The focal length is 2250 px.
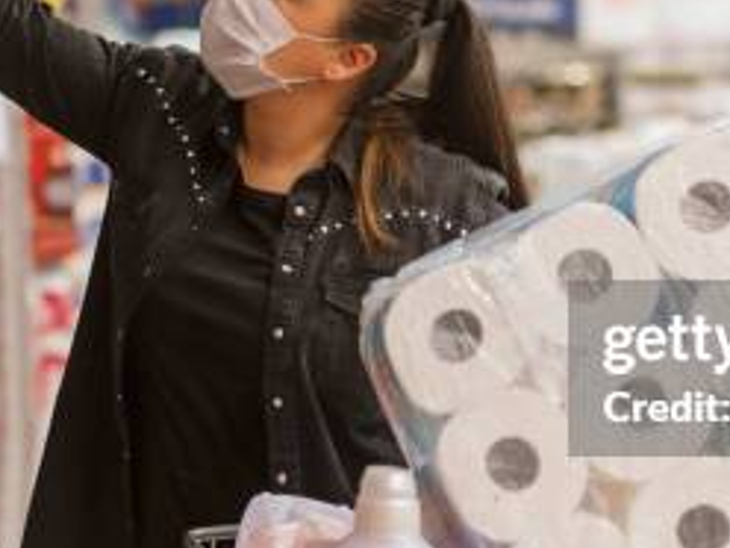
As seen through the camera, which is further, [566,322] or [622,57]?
[622,57]

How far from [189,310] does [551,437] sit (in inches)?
39.7

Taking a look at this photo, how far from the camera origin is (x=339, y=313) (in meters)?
2.71

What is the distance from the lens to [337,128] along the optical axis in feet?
9.38

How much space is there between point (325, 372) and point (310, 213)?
20 centimetres

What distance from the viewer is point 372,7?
2.77 metres

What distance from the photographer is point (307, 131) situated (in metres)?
2.83

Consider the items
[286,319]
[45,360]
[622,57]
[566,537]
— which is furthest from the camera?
[622,57]

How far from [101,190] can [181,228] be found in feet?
21.3

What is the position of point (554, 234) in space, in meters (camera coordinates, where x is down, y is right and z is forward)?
(-0.03, 0.15, 1.81)

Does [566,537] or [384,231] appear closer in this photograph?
[566,537]

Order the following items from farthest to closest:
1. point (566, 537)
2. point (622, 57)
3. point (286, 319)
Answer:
point (622, 57)
point (286, 319)
point (566, 537)

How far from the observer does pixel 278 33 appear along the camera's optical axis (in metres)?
2.73

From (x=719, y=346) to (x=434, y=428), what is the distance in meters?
0.24

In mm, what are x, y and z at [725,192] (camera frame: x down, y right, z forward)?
(-65, 289, 1800)

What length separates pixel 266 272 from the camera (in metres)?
2.74

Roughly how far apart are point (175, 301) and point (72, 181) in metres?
4.61

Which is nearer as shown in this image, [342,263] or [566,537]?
[566,537]

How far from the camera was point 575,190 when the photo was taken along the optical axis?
1.89 metres

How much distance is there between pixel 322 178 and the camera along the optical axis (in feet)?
9.10

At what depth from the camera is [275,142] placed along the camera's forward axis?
9.28ft

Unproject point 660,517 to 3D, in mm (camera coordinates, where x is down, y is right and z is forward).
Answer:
(191, 233, 1783)

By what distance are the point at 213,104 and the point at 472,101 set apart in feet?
1.09
